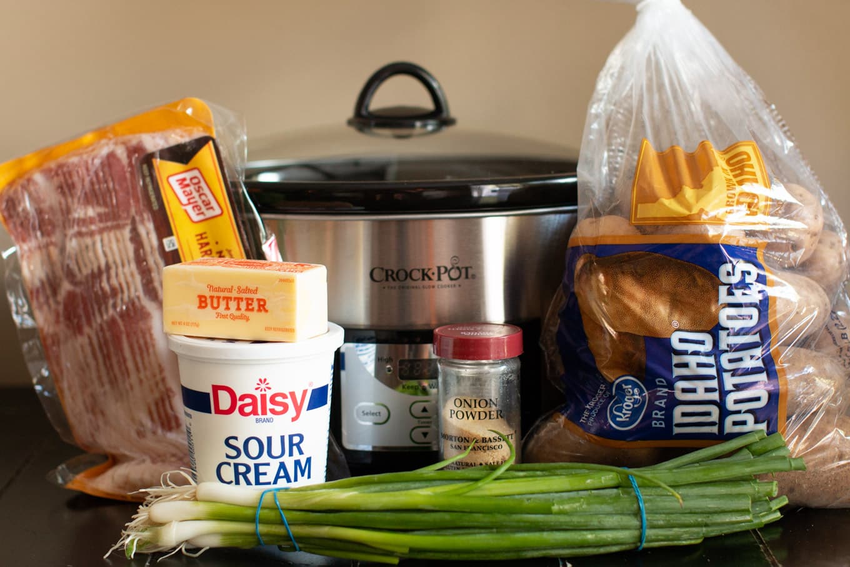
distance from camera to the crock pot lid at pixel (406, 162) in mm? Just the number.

989

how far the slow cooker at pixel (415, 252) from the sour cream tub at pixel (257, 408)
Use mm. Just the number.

180

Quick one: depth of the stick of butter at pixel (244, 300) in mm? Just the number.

830

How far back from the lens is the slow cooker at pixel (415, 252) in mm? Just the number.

941

